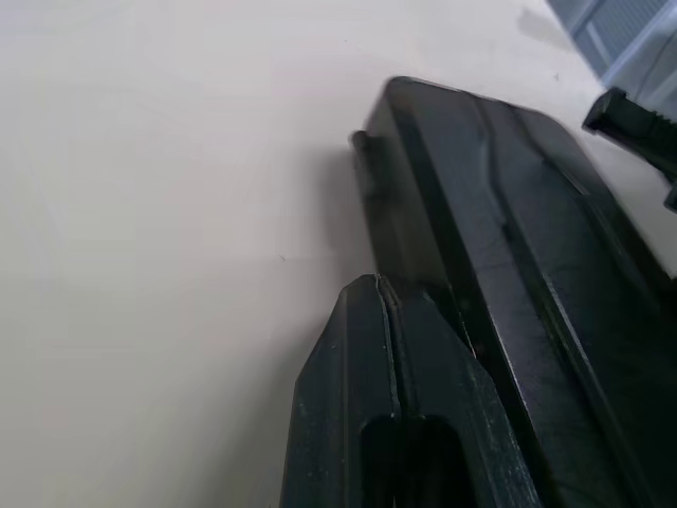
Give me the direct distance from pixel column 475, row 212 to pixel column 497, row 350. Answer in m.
Looks like 0.035 m.
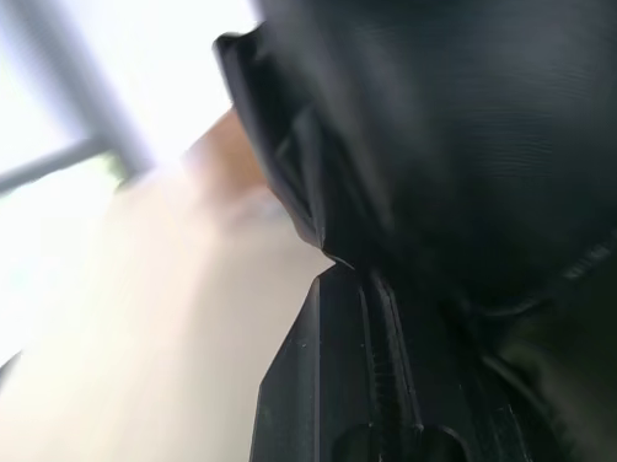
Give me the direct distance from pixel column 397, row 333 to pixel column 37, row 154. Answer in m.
Looks like 0.882 m.
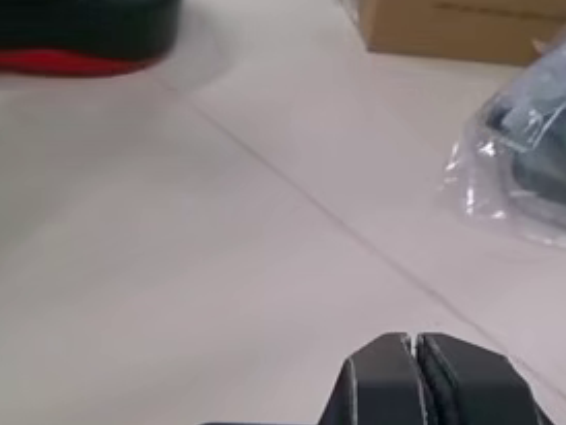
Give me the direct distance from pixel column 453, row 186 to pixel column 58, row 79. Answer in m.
Looks like 0.258 m.
